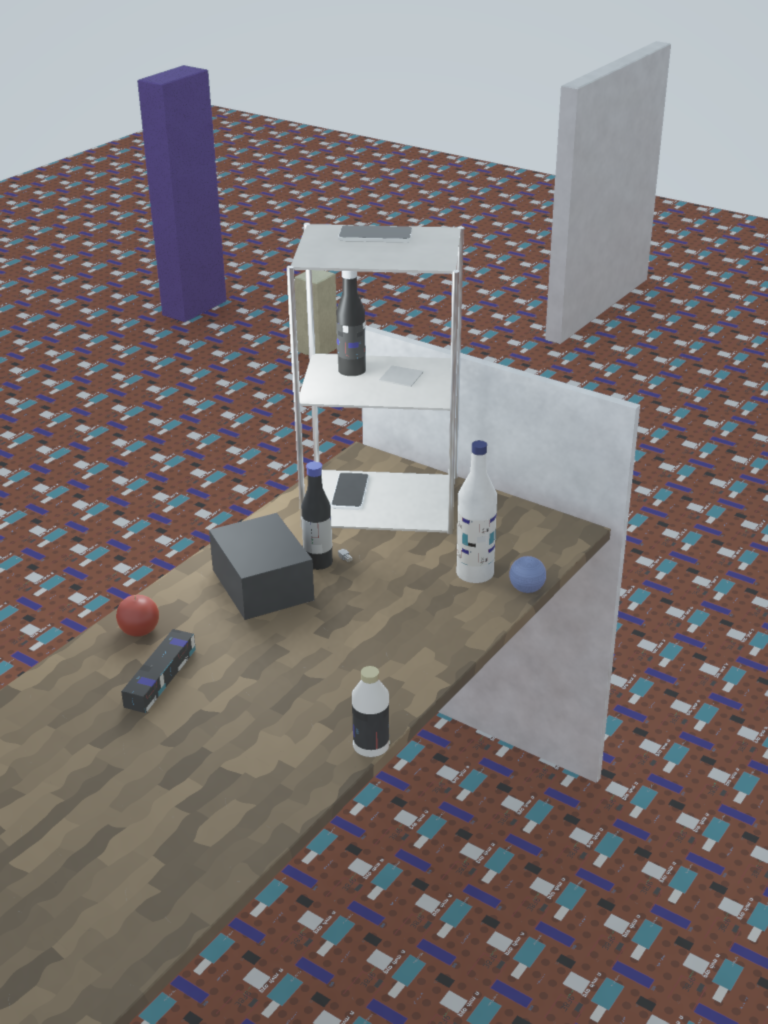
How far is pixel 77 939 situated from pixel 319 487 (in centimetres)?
102.3

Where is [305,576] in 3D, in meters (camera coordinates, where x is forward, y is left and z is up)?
(2.607, 0.154, -0.126)

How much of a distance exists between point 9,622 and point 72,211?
3460 mm

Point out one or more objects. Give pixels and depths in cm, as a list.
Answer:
- box (261, 565): 257.8 cm
- tile (401, 376): 280.2 cm

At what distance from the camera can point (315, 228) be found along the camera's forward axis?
272.4cm

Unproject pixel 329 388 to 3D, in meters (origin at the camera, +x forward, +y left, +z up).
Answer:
(2.766, 0.113, 0.256)

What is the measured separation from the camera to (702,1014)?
2.734 meters

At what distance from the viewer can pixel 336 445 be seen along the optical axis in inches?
185.99

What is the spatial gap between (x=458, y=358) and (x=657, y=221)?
13.215 ft

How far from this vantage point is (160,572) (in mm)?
4077

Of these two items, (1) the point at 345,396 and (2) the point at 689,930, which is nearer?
(1) the point at 345,396

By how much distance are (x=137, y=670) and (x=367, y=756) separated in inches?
19.22

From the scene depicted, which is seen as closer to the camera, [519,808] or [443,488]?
[443,488]

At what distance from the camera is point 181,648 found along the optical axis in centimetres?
246.1

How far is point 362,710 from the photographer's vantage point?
2.218m

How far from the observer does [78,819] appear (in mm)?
2153

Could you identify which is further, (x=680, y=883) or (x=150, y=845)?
(x=680, y=883)

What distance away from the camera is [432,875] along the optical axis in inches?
120.18
